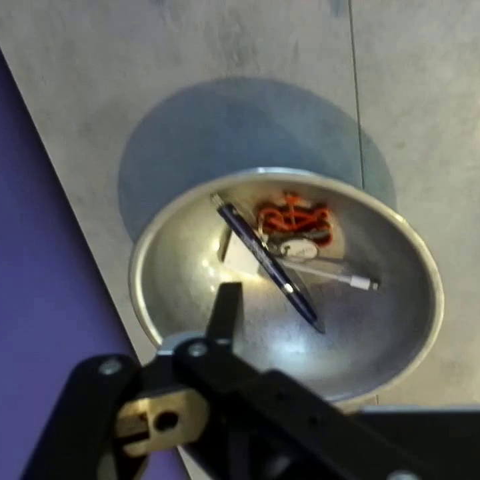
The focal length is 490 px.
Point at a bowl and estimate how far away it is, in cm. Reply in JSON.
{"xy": [351, 361], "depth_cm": 37.3}
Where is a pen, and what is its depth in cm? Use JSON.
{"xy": [236, 222], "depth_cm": 33.2}
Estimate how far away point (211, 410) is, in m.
0.103
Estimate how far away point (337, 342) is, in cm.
38.7
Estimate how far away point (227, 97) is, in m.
0.317
